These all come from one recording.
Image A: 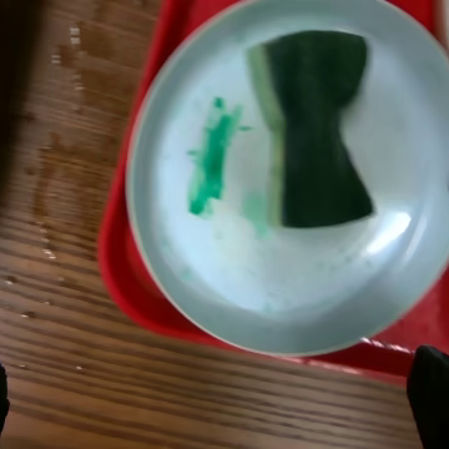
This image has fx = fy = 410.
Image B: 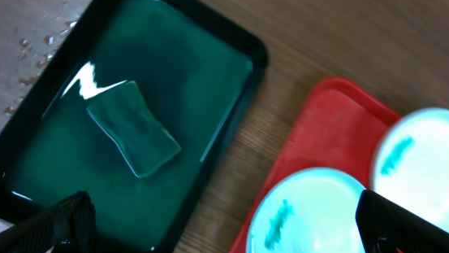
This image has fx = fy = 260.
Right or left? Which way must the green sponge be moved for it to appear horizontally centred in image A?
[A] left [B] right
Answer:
[A]
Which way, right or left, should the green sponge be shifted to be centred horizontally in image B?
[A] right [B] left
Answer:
[A]
